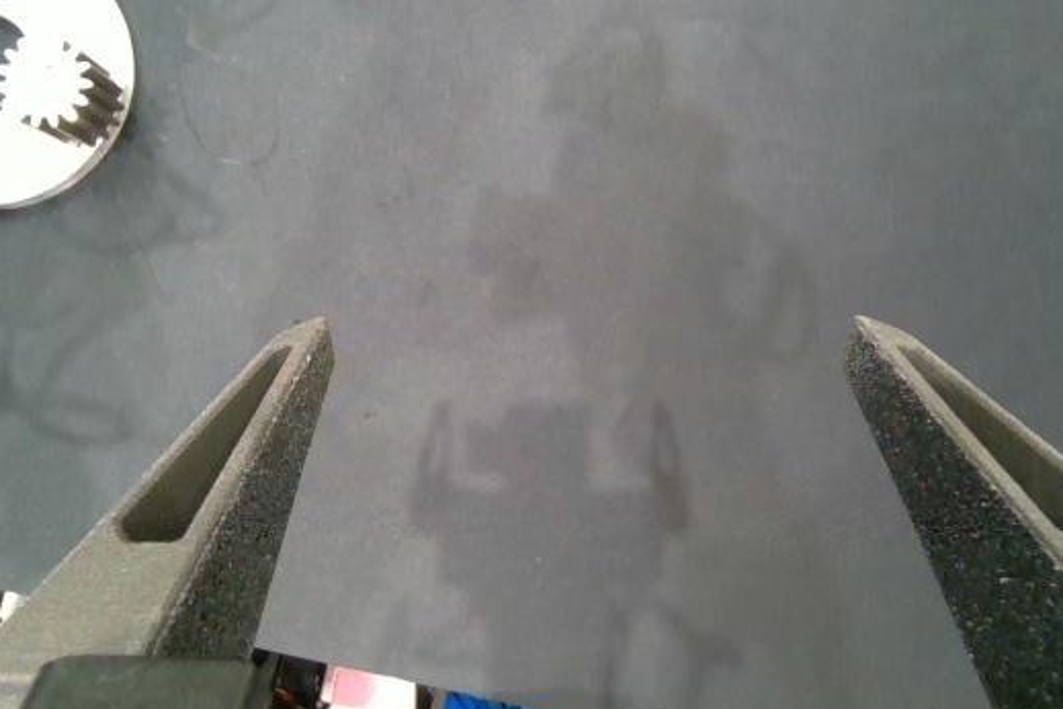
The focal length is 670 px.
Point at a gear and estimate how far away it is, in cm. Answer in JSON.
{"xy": [60, 93], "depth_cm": 29.1}
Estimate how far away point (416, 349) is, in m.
0.325
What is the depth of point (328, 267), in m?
0.326
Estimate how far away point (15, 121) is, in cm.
32.0
